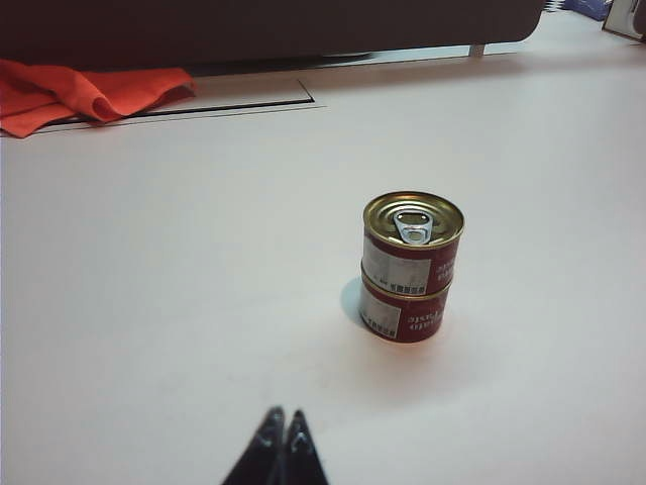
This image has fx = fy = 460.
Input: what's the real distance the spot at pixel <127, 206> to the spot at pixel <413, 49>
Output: Around 21.3 inches
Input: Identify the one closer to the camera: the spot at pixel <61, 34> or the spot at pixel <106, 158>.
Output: The spot at pixel <106, 158>
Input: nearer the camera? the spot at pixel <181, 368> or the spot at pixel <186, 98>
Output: The spot at pixel <181, 368>
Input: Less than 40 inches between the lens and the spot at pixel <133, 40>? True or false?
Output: True
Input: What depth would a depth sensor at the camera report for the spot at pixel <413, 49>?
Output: Around 29.1 inches
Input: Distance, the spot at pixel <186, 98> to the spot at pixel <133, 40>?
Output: Around 4.5 inches
